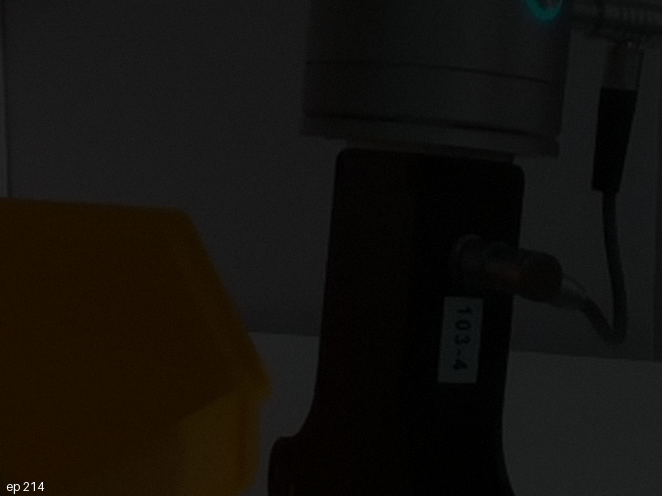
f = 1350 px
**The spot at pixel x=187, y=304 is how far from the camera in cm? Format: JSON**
{"result_cm": 47.4}

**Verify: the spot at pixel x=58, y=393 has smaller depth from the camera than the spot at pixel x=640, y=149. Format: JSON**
{"result": true}

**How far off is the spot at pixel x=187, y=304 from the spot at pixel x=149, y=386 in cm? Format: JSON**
{"result_cm": 3.3}

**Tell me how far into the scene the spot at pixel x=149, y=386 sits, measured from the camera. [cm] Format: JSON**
{"result_cm": 48.2}

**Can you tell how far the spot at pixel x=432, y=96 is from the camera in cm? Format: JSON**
{"result_cm": 26.2}

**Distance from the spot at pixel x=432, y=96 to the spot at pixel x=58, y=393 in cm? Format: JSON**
{"result_cm": 26.9}

